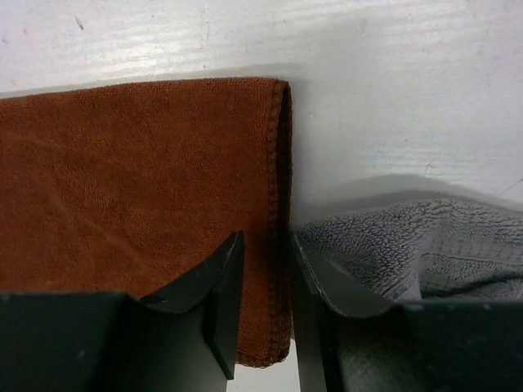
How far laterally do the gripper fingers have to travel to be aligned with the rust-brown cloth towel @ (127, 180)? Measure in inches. 2.8 in left.
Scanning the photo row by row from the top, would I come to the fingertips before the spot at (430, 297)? Yes.
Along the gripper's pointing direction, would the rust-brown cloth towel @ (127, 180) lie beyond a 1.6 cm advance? Yes.
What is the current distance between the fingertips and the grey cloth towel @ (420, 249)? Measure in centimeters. About 6.6 cm.
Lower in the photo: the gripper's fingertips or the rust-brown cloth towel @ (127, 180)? The gripper's fingertips.
